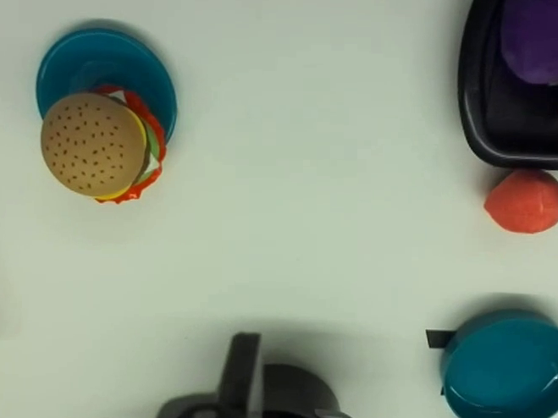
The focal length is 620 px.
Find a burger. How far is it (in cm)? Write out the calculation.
Location: (96, 146)
Edges: (41, 143), (165, 143)
Size in pixels = 165 - 41 = 124 px
Physical size ≈ 8.2 cm
Distance = focal length × physical size / size in pixels = 620 × 8.2 / 124 = 41.0 cm
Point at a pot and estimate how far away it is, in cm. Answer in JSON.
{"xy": [303, 384], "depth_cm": 51.4}
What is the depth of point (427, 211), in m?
0.490
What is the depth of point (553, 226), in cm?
49.4
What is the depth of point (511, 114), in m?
0.450
